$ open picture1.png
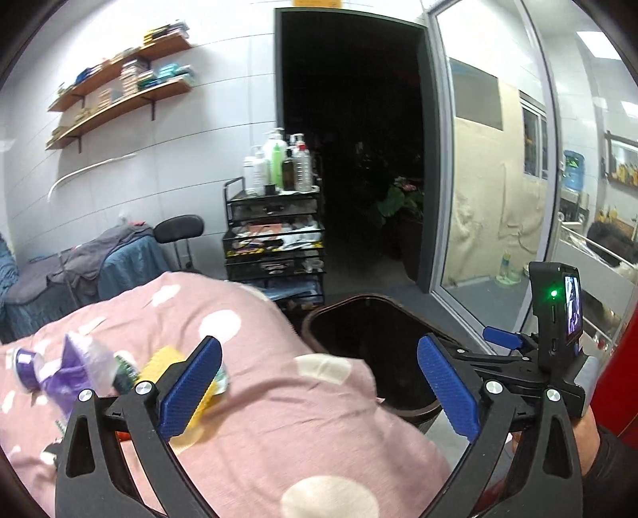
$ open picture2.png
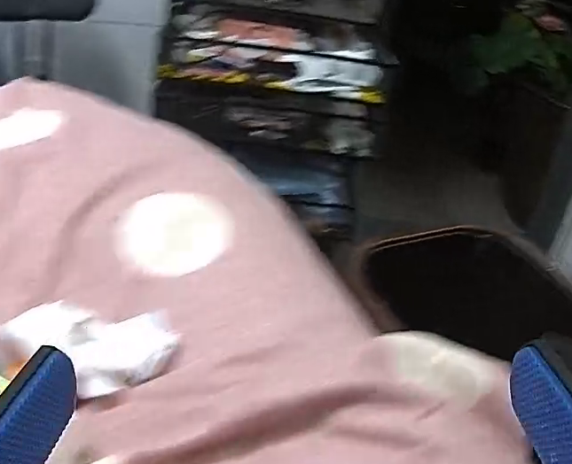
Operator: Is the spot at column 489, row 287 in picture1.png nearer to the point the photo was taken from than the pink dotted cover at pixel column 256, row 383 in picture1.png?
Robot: no
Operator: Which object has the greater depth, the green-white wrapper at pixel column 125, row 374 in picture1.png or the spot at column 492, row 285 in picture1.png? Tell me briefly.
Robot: The spot at column 492, row 285 in picture1.png lies farther out.
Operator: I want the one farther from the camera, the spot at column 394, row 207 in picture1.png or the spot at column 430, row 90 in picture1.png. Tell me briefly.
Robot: the spot at column 394, row 207 in picture1.png
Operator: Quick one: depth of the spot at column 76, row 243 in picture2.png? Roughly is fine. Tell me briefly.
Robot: Depth: 12 inches.
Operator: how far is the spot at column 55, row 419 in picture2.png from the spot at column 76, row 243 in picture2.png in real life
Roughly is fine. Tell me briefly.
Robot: About 9 inches, straight-line.
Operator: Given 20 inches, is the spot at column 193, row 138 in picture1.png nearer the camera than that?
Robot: no
